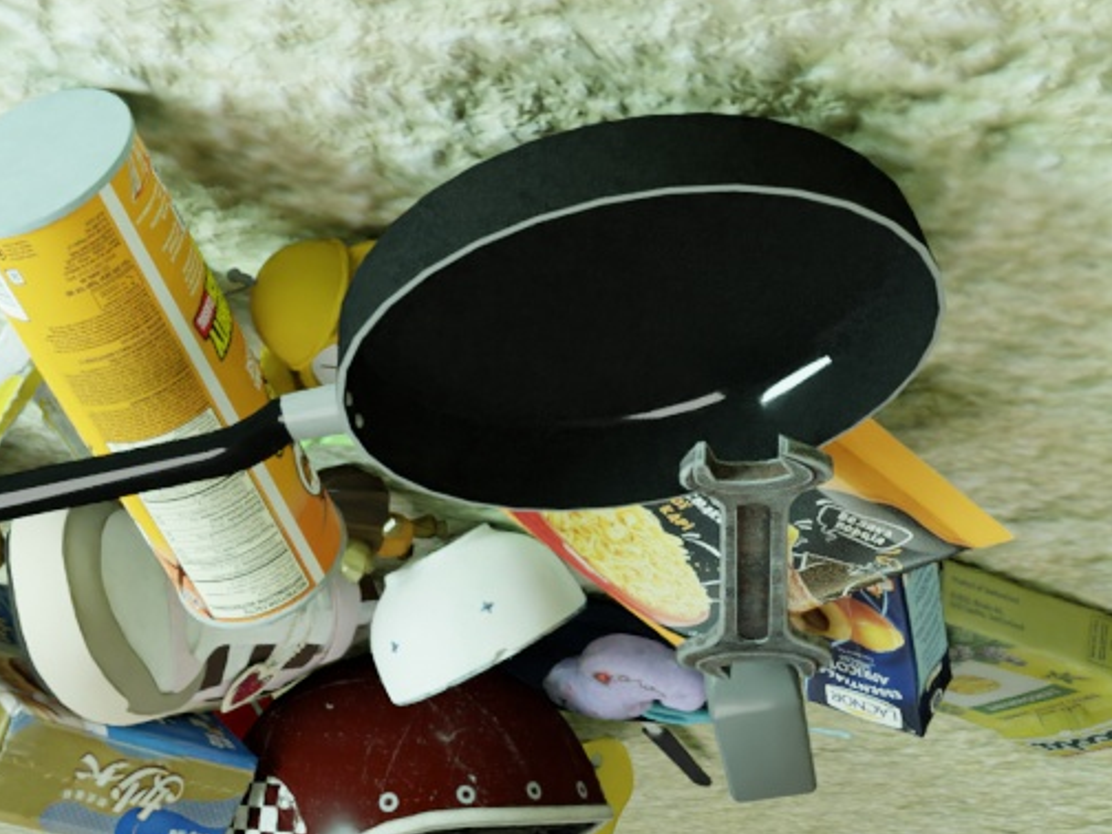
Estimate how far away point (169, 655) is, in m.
0.987
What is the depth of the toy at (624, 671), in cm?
113.1
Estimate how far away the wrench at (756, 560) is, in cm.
82.7
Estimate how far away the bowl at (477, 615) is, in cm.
104.1
